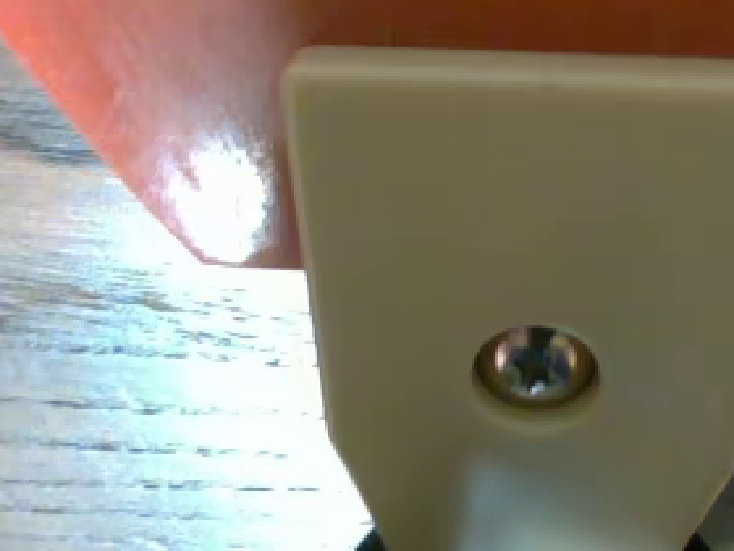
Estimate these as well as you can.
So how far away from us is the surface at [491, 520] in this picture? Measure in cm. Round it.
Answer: approx. 7 centimetres
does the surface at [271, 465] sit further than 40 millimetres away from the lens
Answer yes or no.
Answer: yes
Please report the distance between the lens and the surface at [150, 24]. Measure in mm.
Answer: approx. 67 millimetres
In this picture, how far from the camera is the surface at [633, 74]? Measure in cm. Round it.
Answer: approx. 5 centimetres
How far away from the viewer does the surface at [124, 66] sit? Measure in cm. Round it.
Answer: approx. 7 centimetres
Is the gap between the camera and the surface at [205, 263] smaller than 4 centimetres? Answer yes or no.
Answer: no
